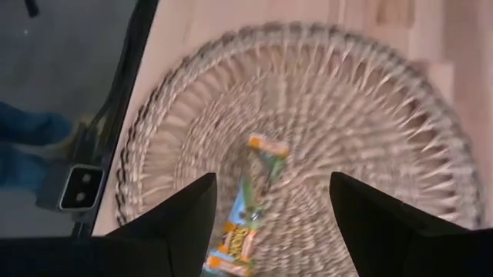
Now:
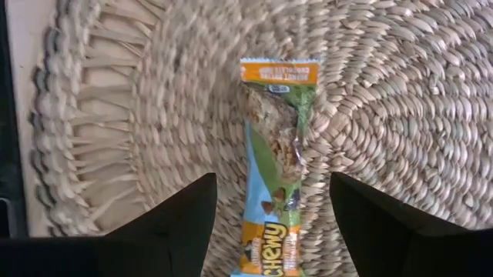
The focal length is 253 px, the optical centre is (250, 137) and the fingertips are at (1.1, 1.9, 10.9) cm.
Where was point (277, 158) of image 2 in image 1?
[254, 190]
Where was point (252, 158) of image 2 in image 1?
[241, 187]
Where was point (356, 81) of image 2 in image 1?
[311, 162]
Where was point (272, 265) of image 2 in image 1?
[235, 250]
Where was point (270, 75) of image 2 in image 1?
[264, 145]
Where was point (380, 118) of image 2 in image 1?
[320, 185]
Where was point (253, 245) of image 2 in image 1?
[228, 235]
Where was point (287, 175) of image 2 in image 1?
[257, 200]
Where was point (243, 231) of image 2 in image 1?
[225, 226]
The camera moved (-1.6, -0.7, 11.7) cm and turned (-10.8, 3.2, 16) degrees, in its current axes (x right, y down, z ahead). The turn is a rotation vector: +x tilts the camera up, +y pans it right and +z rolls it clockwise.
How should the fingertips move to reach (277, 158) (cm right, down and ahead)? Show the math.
In image 1: (254, 190)
Lens distortion: small
Corrected for the turn = (254, 190) rotated by (10.8, -3.2, -16) degrees = (248, 141)
Parallax in x = 248 − 277 = -29 px
Pixels from centre = 248 − 250 = -2 px
Depth = (focal length × move right − pixels from centre × move ahead) / parallax = (253 × (-1.6) − (-2) × 11.7) / (-29) = (-404.8 − (-23.4)) / (-29) = -381.4 / (-29) = 13.2 cm
Right of the camera = (x − centre x) × depth / focal length = (277 − 250) × 13.2 / 253 = 1.4 cm
Down from the camera = (y − centre y) × depth / focal length = (158 − 137) × 13.2 / 253 = 1.1 cm
From the fingertips = (right, down, depth) − fingertips = (1.4, 1.1, 13.2) − (1.1, 1.9, 10.9) = (0.3, -0.8, 2.3) cm
Is that point where the fingertips would close? no
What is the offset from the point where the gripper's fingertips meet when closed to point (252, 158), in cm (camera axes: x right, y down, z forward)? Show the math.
In image 1: (241, 187)
Lens distortion: small, but the parallax is too slight for a reliable depth
Estimated depth ≈ 13.6 cm
Right of the camera = (x − centre x) × depth / focal length = (252 − 250) × 13.6 / 253 = 0.1 cm
Down from the camera = (y − centre y) × depth / focal length = (158 − 137) × 13.6 / 253 = 1.1 cm
From the fingertips = (right, down, depth) − fingertips = (0.1, 1.1, 13.6) − (1.1, 1.9, 10.9) = (-1.0, -0.8, 2.7) cm
Is that point where the fingertips would close? no
